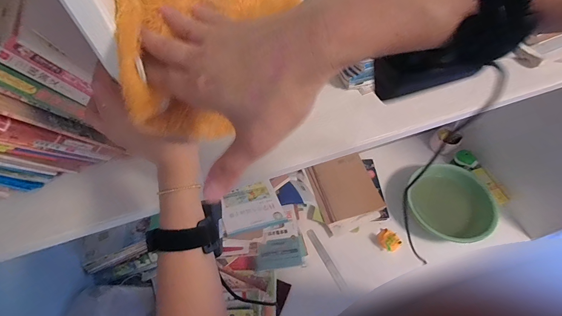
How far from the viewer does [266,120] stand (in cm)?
15.9

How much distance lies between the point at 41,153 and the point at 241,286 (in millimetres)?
640

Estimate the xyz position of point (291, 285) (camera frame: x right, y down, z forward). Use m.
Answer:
(0.034, 0.415, 0.936)

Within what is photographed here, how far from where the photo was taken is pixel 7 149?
379 mm

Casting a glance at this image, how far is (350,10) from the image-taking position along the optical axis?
137 millimetres

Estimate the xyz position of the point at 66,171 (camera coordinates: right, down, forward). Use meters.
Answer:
(-0.348, 0.022, 0.453)

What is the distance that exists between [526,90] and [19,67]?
793 mm

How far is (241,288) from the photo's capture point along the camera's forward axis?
2.807 feet

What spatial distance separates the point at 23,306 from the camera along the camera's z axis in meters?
0.59

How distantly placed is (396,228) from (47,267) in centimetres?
106.0

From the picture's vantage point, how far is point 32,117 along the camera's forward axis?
35.6 cm

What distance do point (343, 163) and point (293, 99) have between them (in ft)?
3.06

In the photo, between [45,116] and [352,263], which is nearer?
[45,116]

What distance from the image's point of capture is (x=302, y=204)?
102.2 centimetres

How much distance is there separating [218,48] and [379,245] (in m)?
0.97

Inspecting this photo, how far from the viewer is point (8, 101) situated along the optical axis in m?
0.34

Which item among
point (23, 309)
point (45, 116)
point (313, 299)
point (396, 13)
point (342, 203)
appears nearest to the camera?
point (396, 13)

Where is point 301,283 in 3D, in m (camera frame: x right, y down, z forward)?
(0.066, 0.414, 0.948)

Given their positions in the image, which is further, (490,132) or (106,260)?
(490,132)

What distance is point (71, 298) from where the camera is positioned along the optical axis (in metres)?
0.71

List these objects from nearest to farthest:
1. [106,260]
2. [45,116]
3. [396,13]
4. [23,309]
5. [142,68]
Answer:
[396,13], [142,68], [45,116], [23,309], [106,260]

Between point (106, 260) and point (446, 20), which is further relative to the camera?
point (106, 260)

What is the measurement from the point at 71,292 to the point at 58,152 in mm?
508
